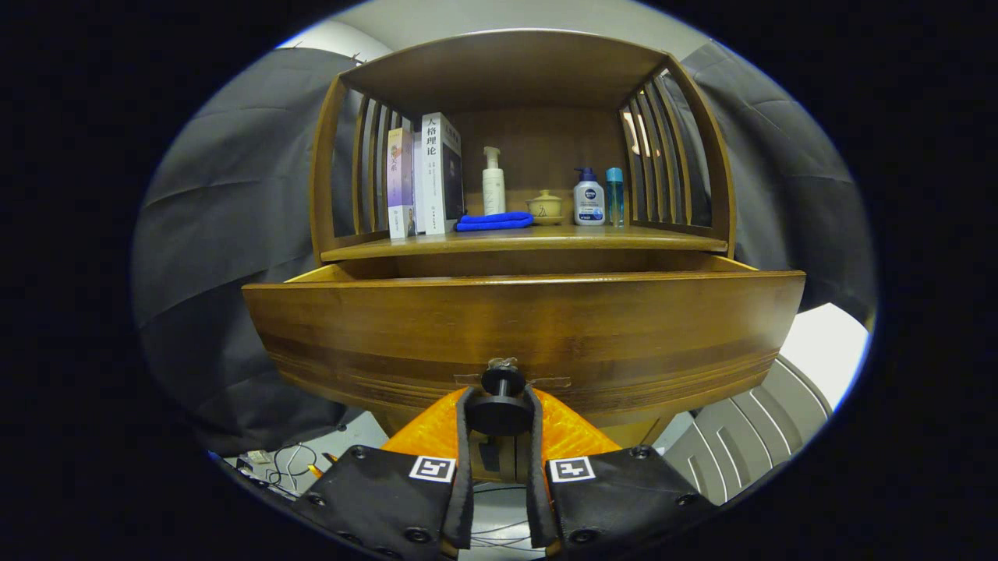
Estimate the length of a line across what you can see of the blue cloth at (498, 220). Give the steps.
Real span ~ 13.2 cm
Opposite edges: (456, 223), (533, 219)
Span in pixels = sqrt((533 - 456)**2 + (223 - 219)**2) = 77 px
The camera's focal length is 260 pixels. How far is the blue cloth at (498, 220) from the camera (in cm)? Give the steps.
Depth = focal length * real span / span in pixels = 260 * 13.2 / 77 = 44.6 cm
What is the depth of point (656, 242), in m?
0.24
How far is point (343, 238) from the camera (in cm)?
32.8
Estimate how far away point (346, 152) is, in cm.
69.9
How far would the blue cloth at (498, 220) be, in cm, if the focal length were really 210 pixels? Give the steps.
Depth = focal length * real span / span in pixels = 210 * 13.2 / 77 = 36.0 cm
